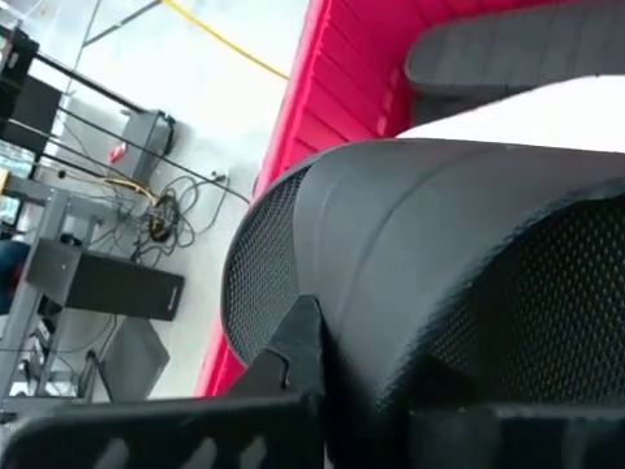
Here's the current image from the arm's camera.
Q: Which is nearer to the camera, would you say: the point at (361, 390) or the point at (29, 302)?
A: the point at (361, 390)
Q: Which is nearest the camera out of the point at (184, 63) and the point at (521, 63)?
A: the point at (521, 63)
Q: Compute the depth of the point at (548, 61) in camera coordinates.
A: 38.5 centimeters
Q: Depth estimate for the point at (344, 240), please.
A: 9.3 centimeters
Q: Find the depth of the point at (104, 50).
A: 390.0 centimeters
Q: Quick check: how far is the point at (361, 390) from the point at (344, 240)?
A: 3.4 centimeters
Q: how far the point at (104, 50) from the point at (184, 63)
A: 159.0 centimeters
